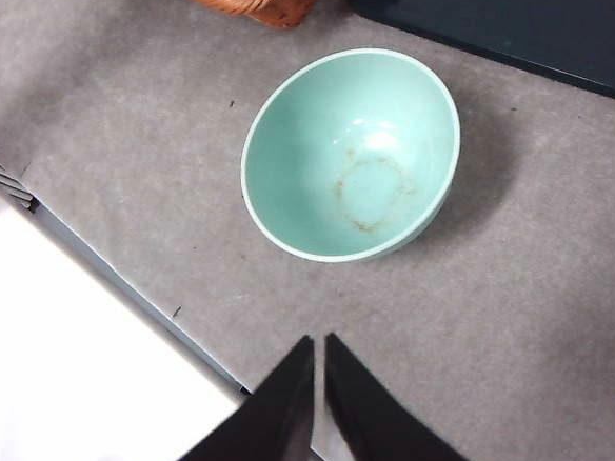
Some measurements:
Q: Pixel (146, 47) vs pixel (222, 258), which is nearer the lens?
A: pixel (222, 258)
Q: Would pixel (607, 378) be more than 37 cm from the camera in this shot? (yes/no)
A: no
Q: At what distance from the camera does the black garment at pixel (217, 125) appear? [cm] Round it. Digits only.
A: no black garment visible
